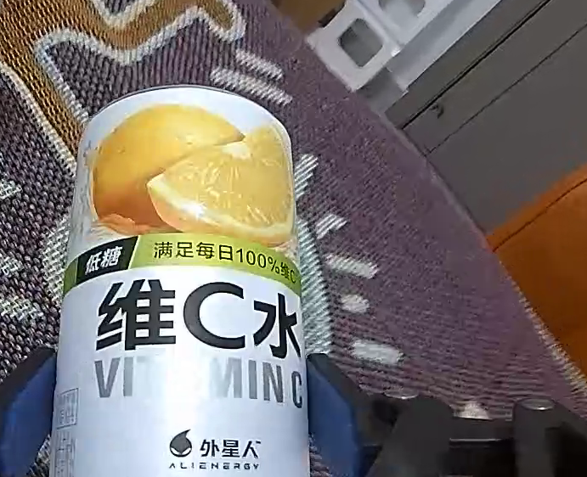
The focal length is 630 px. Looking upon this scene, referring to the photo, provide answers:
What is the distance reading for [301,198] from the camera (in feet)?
0.856

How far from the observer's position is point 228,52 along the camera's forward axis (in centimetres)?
27.6

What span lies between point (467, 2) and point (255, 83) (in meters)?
1.232

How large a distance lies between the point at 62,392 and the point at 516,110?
1.441 metres

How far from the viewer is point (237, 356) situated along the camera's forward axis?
11.4 centimetres

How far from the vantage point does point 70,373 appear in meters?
0.113

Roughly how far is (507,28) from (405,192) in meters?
1.180

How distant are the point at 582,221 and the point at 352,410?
0.388 metres

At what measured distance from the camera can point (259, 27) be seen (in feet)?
0.971

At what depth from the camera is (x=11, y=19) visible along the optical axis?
8.46 inches

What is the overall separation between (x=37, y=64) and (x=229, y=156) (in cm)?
12.4

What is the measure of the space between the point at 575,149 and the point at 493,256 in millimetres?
1176

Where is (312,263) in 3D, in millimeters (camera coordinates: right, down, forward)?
(7, 10, 244)

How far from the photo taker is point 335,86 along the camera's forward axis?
31.0 centimetres

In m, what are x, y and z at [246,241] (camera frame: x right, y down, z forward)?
(-0.009, 0.001, 0.126)

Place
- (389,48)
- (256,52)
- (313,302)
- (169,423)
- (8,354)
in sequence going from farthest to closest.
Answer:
(389,48) → (256,52) → (313,302) → (8,354) → (169,423)

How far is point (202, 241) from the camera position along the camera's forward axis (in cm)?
12.2

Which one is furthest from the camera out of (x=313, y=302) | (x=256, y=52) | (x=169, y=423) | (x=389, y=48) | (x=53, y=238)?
(x=389, y=48)

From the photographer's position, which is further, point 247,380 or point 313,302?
point 313,302

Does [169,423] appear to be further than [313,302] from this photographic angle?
No

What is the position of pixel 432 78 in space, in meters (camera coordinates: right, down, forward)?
(0.345, -0.379, 1.479)

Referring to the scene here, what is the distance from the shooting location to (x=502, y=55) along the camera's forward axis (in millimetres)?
1352

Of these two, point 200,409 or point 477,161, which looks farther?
point 477,161
